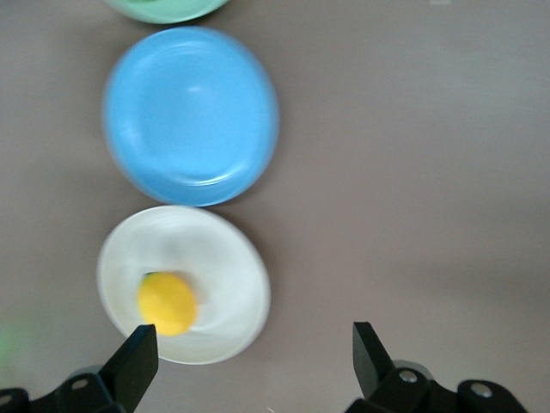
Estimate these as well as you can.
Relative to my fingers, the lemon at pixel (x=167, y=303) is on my left.
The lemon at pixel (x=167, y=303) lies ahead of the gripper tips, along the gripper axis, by 0.227 m.
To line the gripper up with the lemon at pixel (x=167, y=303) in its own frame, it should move 0.119 m to the left and 0.081 m down.
